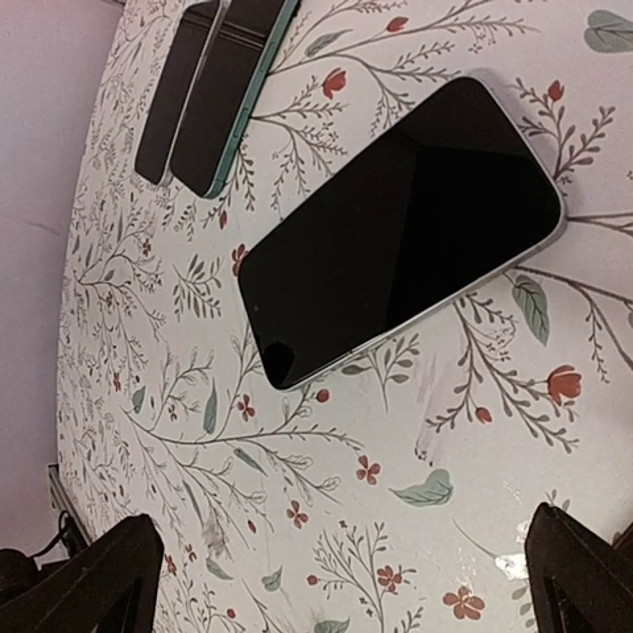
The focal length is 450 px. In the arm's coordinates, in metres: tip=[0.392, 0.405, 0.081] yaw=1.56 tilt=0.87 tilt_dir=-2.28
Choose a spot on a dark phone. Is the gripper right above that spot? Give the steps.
Dark phone: at (449, 197)
Going straight down, the gripper lands at: (478, 472)
Offset right in the image ~ -0.002 m
Offset up in the image ~ 0.096 m
Image right, in the arm's axes = (cos(yaw), sin(yaw)) = (cos(1.56), sin(1.56)) = (0.011, 1.000)
Image up, in the arm's axes = (-sin(yaw), cos(yaw)) = (-1.000, 0.011)
Move = offset right * image right + offset up * image up = -0.002 * (0.011, 1.000) + 0.096 * (-1.000, 0.011) = (-0.096, -0.001) m
New position = tip + move = (0.392, 0.405) + (-0.096, -0.001) = (0.296, 0.404) m
Distance to move = sqrt((-0.096)**2 + (-0.001)**2) = 0.096 m
Lined up (within 0.02 m)? 0.096 >= 0.02, so no
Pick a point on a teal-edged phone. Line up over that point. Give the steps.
Teal-edged phone: at (235, 66)
Going straight down, the gripper lands at: (478, 472)
Offset right in the image ~ -0.127 m
Offset up in the image ~ 0.212 m
Image right, in the arm's axes = (cos(yaw), sin(yaw)) = (cos(1.56), sin(1.56)) = (0.011, 1.000)
Image up, in the arm's axes = (-sin(yaw), cos(yaw)) = (-1.000, 0.011)
Move = offset right * image right + offset up * image up = -0.127 * (0.011, 1.000) + 0.212 * (-1.000, 0.011) = (-0.213, -0.125) m
New position = tip + move = (0.392, 0.405) + (-0.213, -0.125) = (0.179, 0.280) m
Distance to move = sqrt((-0.213)**2 + (-0.125)**2) = 0.247 m
Lined up before moving (within 0.02 m)? 0.247 >= 0.02, so no
